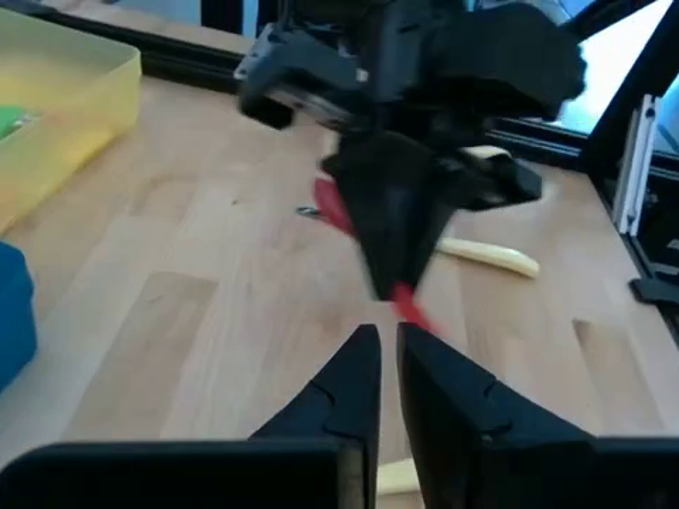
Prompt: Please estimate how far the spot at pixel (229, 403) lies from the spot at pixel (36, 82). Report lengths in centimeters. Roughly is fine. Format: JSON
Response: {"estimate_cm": 40}

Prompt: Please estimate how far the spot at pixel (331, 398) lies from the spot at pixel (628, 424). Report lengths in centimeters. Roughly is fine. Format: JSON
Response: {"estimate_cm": 32}

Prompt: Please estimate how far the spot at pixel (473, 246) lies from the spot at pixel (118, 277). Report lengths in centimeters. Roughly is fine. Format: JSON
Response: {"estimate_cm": 28}

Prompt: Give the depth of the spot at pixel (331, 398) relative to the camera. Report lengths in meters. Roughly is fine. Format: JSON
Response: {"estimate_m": 0.07}

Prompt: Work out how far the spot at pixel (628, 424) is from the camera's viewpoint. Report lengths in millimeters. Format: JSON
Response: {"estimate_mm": 303}

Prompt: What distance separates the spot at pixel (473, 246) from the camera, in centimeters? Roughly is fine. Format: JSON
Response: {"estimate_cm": 40}

